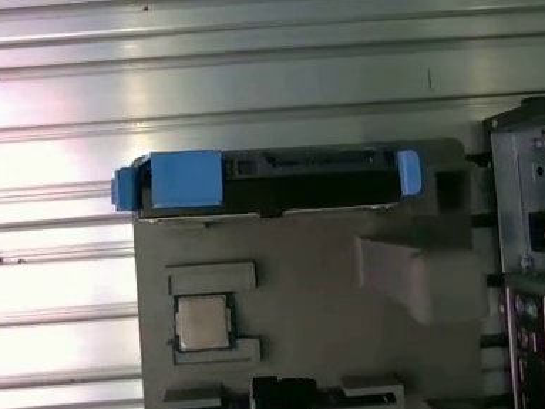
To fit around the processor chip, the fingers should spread 0.034 metres.
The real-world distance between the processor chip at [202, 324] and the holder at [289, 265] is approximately 0.066 metres.
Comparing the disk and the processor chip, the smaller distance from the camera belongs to the disk.
